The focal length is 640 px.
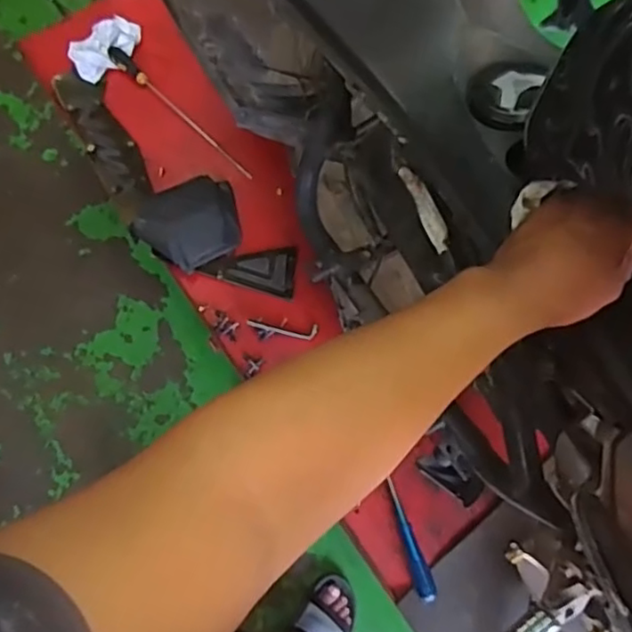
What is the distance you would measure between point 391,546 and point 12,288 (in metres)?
1.139

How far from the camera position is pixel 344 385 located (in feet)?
1.135

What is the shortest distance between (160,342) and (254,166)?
55.3 centimetres

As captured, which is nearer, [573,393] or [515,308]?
[515,308]

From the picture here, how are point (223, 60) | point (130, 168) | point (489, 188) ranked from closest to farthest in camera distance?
point (489, 188), point (223, 60), point (130, 168)

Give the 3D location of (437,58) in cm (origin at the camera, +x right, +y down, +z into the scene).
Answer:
(12.1, -25.8, 61.3)

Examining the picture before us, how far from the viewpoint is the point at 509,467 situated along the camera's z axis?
659 millimetres

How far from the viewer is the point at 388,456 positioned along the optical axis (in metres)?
0.371

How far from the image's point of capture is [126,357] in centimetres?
152.1

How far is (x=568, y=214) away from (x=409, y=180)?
241mm

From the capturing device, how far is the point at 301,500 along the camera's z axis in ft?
1.062

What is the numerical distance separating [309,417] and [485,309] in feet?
0.477

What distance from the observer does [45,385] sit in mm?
1480

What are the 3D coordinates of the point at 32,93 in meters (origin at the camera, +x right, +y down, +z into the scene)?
(-0.789, -0.629, 1.755)

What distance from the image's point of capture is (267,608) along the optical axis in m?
1.351

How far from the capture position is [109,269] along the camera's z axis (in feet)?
5.426

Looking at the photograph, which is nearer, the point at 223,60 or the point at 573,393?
the point at 573,393

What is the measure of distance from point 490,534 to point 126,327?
37.69 inches

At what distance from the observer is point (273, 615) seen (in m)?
1.332

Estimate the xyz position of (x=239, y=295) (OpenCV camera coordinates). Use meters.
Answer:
(-0.131, -0.041, 1.099)

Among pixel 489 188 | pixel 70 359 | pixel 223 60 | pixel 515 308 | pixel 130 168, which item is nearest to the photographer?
pixel 515 308

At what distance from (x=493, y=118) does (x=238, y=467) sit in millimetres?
435

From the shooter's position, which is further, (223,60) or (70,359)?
(70,359)
